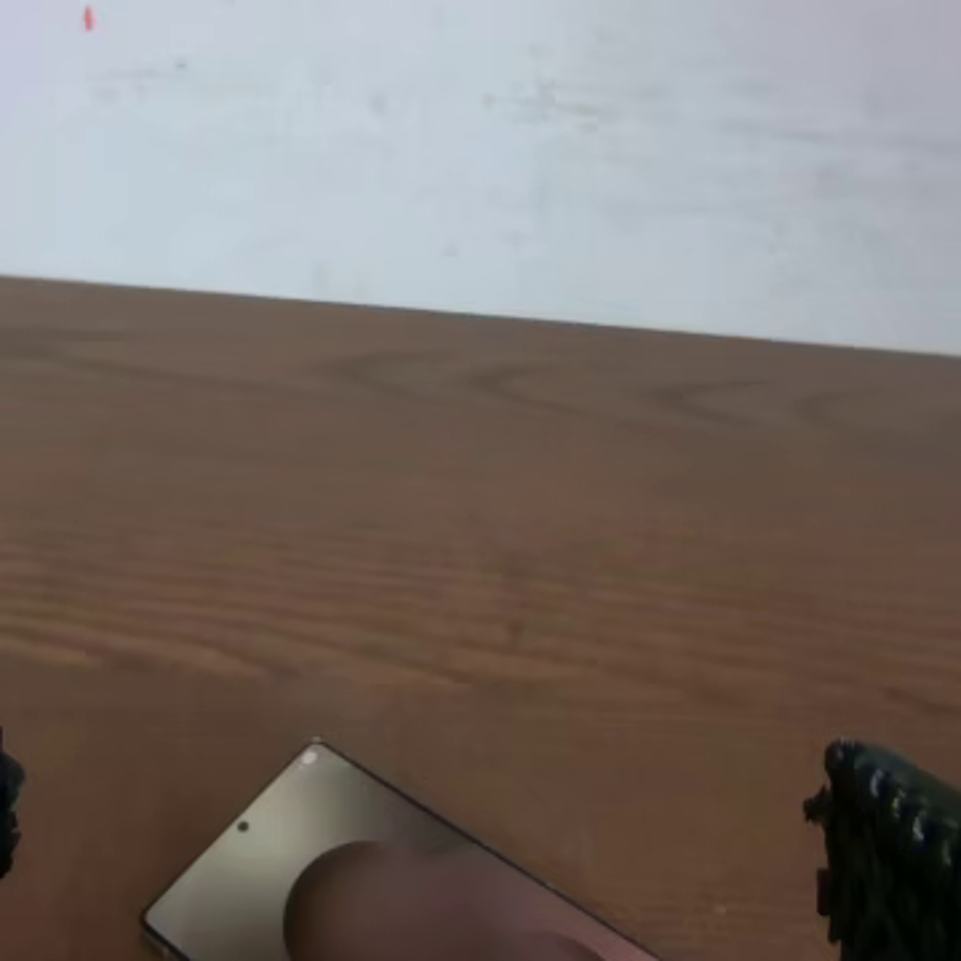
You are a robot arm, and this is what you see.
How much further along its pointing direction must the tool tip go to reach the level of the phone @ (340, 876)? The remaining forward travel before the fingers are even with the phone @ (340, 876) is 4.0 in.
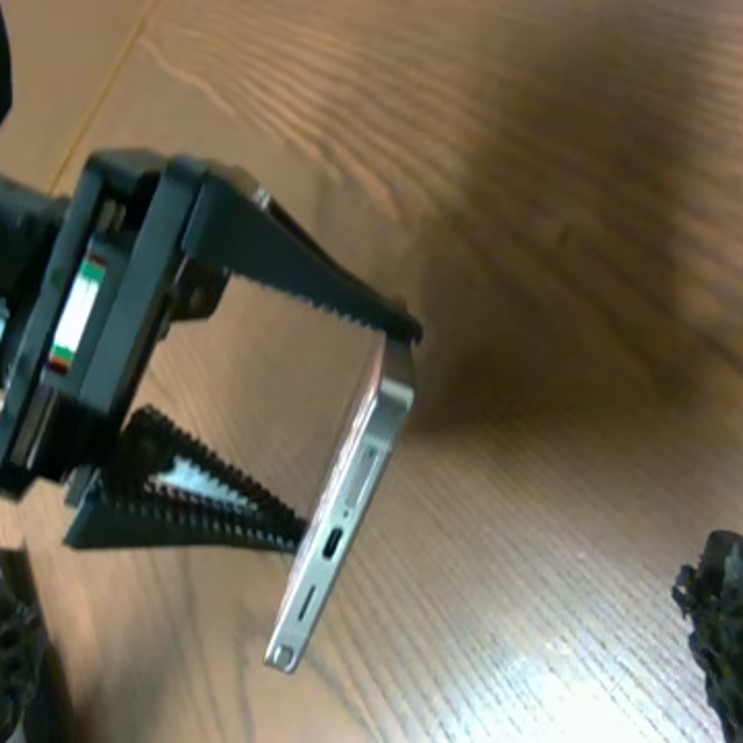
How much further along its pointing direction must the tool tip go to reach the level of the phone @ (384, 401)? The remaining forward travel before the fingers are even with the phone @ (384, 401) is 2.0 in.
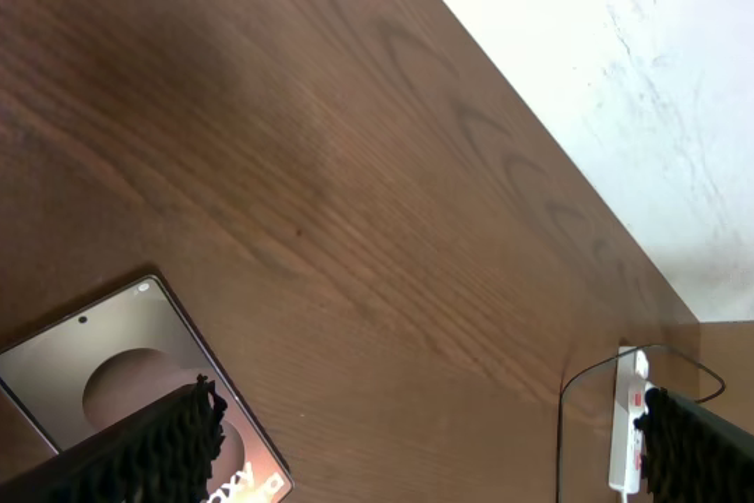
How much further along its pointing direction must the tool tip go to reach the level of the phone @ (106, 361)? The remaining forward travel before the fingers are even with the phone @ (106, 361) is 4.3 in.
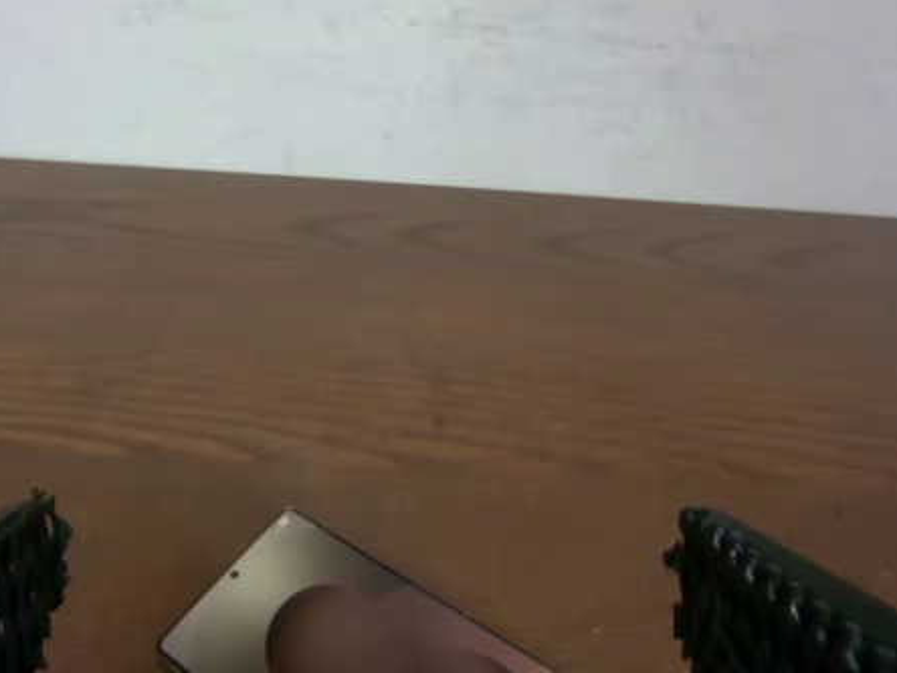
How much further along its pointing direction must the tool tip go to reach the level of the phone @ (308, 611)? The remaining forward travel before the fingers are even with the phone @ (308, 611) is 4.0 in.
